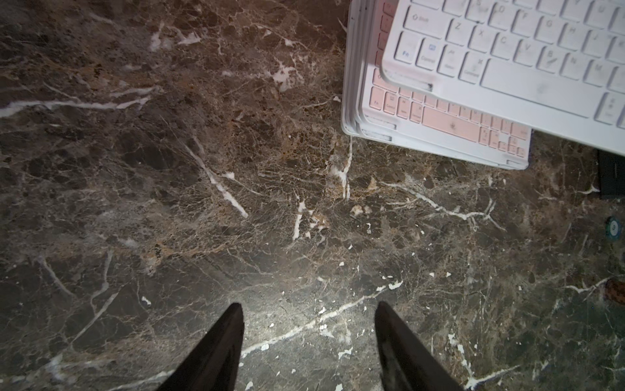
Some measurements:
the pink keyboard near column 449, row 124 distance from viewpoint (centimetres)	24.1
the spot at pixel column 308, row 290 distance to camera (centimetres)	23.9
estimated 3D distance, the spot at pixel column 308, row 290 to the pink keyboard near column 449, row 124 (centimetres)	23.0
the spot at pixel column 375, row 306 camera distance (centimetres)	26.4
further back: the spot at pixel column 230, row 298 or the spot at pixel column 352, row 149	spot at pixel column 352, row 149
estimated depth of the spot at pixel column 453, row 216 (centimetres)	30.1
